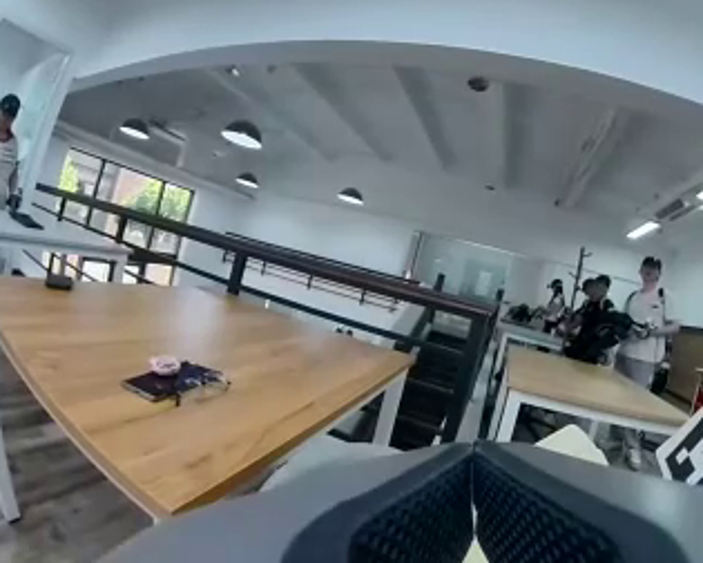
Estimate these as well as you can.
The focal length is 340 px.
Question: When you look at this photo, can you tell me which of the two, point (436, 278) or point (161, 316), is positioned farther away from the camera that took it?
Answer: point (436, 278)

Question: How far back from the lens is point (498, 476)?
Answer: 0.08 m

Question: Tell me the distance from the camera to point (420, 3).
Answer: 1.43 m

Question: Please report the distance between the lens and point (518, 258).
Answer: 4.45 m

Question: What's the z-distance of point (472, 25) from the camera?
Answer: 1.31 m

